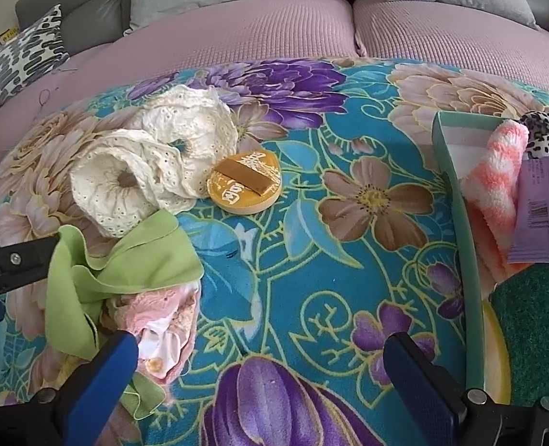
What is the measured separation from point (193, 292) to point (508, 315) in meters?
0.150

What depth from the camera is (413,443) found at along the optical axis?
0.097 metres

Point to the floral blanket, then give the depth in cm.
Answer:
(301, 272), 16.0 cm

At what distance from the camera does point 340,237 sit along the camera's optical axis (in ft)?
0.552

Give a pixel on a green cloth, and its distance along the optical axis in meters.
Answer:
[118,262], 0.144 meters

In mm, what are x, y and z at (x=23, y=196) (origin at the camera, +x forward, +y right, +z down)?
(262, -300, -40)

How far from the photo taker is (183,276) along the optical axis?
144mm

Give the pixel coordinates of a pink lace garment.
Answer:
(161, 320)

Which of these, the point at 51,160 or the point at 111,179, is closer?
the point at 111,179

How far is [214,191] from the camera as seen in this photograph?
7.33 inches

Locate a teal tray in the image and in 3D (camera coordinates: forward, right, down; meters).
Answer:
(454,195), at (0.148, 0.104, -0.018)

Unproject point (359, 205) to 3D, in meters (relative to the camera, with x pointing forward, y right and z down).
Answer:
(0.179, 0.052, -0.011)

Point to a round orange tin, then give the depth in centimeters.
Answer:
(246, 185), 18.1 centimeters

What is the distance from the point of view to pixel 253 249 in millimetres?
173

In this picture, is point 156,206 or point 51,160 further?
point 51,160

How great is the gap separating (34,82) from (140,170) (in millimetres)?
1090

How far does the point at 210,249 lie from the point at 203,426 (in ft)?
0.337

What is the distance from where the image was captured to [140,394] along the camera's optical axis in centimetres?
11.8

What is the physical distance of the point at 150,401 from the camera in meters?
0.119

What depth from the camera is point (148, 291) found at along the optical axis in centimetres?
13.1

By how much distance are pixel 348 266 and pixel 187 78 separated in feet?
1.033

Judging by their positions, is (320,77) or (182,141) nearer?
(182,141)
